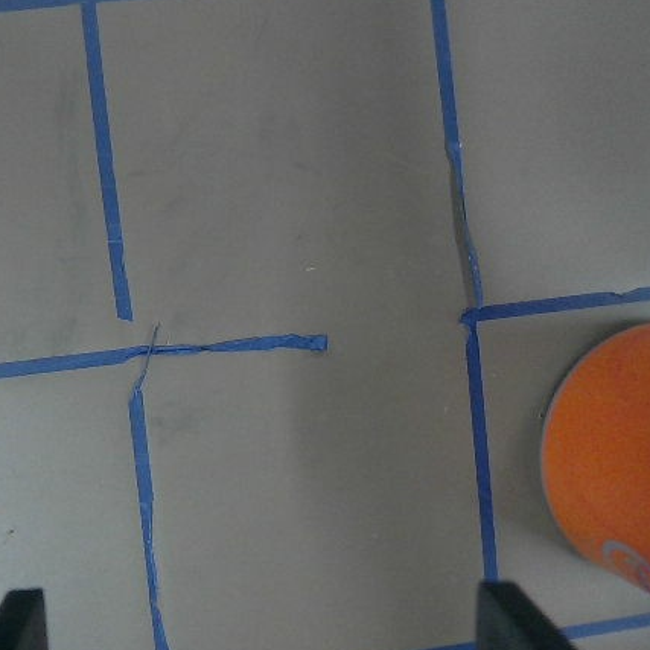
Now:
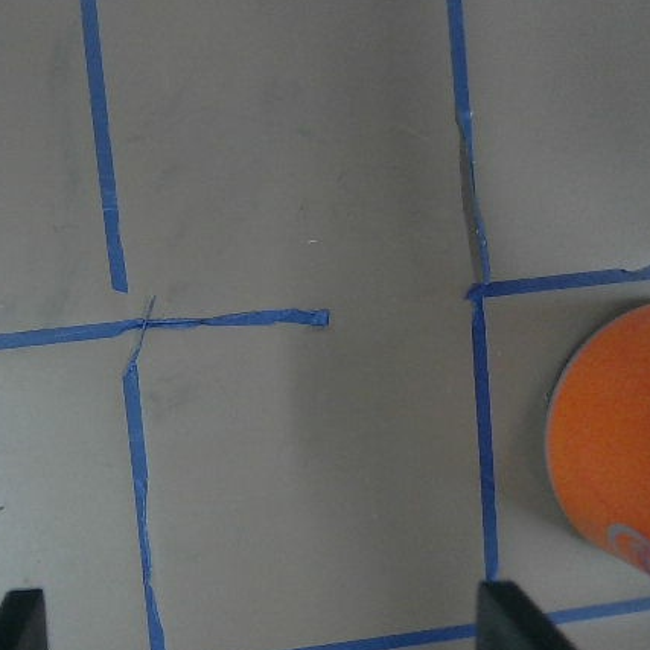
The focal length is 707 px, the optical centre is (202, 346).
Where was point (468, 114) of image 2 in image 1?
[457, 146]
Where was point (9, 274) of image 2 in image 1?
[18, 305]
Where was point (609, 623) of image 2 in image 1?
[609, 639]
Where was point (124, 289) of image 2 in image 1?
[129, 318]
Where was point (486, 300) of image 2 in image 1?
[479, 324]
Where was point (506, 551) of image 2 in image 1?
[505, 569]
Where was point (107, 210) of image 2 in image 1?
[112, 242]
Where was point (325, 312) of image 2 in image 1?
[323, 337]
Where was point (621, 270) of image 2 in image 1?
[611, 293]
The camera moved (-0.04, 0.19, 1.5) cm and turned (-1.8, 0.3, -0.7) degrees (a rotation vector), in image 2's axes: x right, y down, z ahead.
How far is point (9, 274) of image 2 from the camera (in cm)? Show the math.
Same point in image 1: (18, 305)
Lens distortion: small
Corrected for the turn = (18, 305) rotated by (1.8, -0.3, 0.7) degrees = (14, 280)
Parallax in y = 280 - 274 = 6 px, too small to triangulate
Depth ≈ 44.9 cm
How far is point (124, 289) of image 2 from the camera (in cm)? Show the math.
Same point in image 1: (129, 318)
Lens distortion: small
Corrected for the turn = (129, 318) rotated by (1.8, -0.3, 0.7) degrees = (126, 295)
Parallax in y = 295 - 289 = 6 px, too small to triangulate
Depth ≈ 45.5 cm
